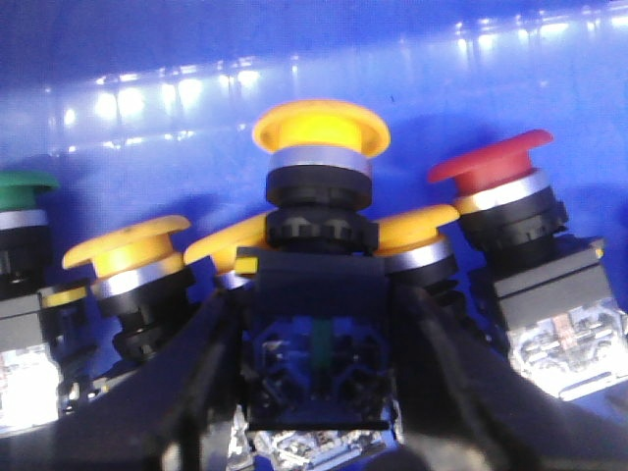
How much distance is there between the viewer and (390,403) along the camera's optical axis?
10.6cm

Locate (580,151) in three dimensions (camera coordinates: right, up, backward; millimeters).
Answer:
(92, 22, -169)

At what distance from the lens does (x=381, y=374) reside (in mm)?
104

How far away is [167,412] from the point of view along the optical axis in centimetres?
6.4

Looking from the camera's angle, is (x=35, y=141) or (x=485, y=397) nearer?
(x=485, y=397)

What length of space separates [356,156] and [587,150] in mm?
95

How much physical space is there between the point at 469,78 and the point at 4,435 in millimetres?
182

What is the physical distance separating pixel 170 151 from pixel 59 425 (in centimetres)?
12.1

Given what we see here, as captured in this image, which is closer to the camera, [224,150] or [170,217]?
[170,217]

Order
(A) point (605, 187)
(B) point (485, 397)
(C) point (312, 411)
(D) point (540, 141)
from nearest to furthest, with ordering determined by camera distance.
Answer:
(B) point (485, 397)
(C) point (312, 411)
(D) point (540, 141)
(A) point (605, 187)

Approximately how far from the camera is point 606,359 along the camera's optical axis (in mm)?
139

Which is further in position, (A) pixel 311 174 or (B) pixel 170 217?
(B) pixel 170 217

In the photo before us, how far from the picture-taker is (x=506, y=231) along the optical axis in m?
0.141

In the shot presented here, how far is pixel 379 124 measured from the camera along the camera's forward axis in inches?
4.90

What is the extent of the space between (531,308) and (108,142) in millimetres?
147

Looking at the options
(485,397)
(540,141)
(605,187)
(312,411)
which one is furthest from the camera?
(605,187)

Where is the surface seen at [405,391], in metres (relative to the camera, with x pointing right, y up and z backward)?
(0.019, -0.036, -0.101)

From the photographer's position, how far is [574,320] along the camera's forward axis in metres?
0.139

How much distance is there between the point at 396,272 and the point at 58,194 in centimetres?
11.9

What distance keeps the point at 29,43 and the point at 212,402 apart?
156mm

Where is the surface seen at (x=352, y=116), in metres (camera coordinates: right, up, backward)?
(0.010, 0.025, -0.122)

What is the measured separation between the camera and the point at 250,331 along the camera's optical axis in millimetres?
103

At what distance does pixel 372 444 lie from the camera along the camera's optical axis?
13.9cm
